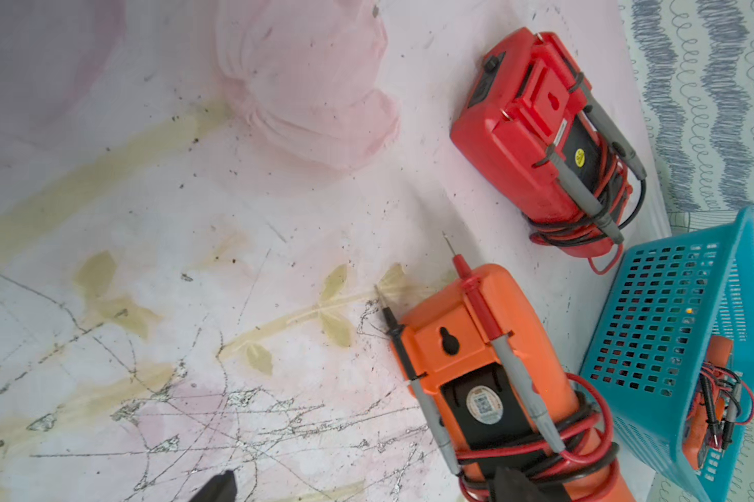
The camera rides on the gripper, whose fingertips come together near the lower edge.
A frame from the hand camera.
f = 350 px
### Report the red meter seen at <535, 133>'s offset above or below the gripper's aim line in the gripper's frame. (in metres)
Up: 0.076m

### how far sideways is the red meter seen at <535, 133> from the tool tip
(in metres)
Right: 0.110m

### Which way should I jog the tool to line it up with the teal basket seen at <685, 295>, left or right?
Right

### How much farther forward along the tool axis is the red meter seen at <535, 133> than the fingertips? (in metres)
About 0.184m

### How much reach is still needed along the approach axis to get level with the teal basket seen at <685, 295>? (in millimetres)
About 260mm

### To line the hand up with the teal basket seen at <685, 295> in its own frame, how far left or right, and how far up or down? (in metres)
Right: 0.333m; down: 0.072m

